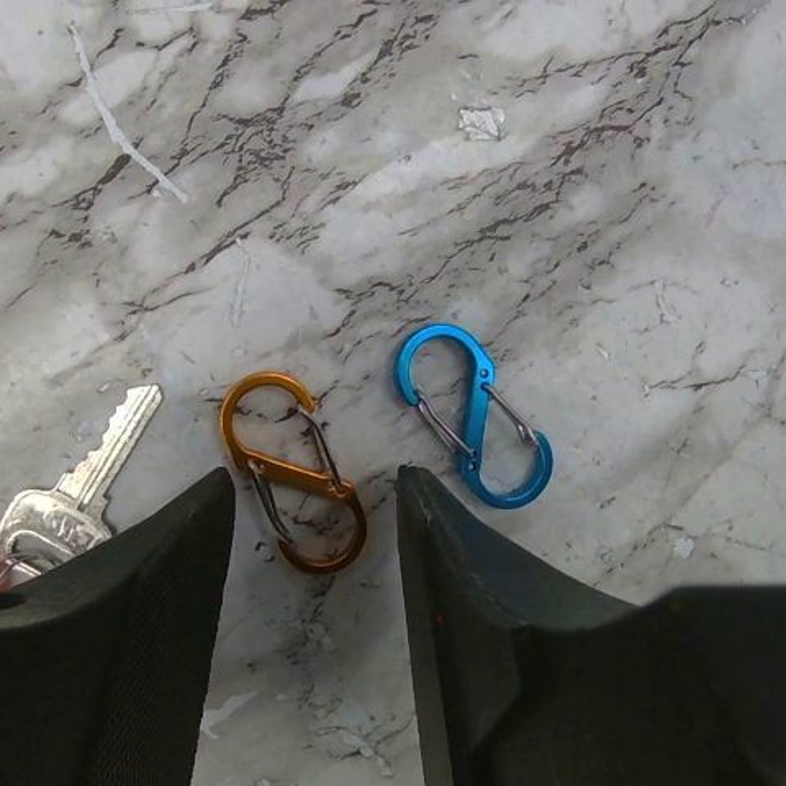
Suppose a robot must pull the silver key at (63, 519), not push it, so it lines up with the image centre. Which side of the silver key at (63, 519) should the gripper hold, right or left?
Right.
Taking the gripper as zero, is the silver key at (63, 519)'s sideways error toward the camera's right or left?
Left.
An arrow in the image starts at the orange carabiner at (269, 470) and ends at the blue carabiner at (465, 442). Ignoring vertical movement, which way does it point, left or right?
Right.
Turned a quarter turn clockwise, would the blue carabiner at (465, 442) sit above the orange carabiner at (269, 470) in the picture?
No.
